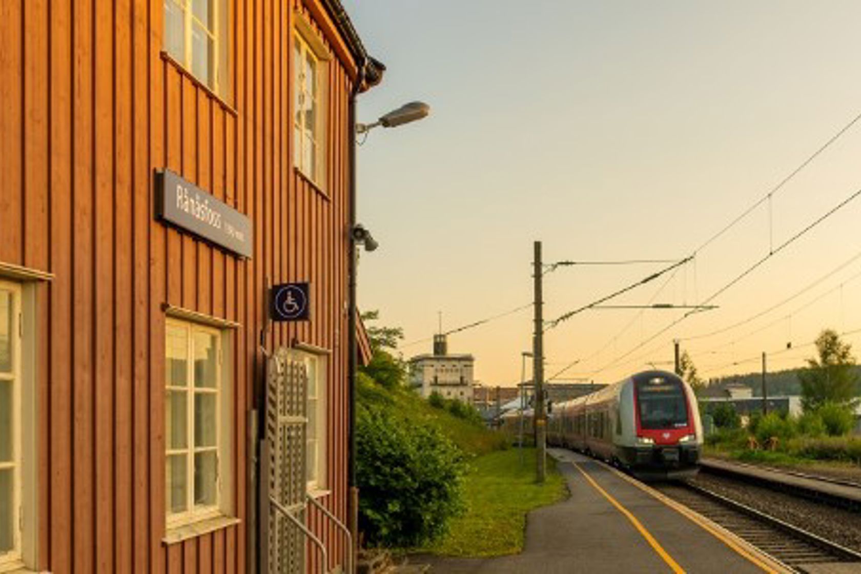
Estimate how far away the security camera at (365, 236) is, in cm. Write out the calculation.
Opposite edges: (352, 229), (377, 248)
Actual size ~ 34.1 cm
Size in the image = sqrt((377 - 352)**2 + (248 - 229)**2) = 31 px
Focal length ~ 1220 px
Distance from the camera = focal length * actual size / size in the image = 1220 * 34.1 / 31 = 1342.0 cm
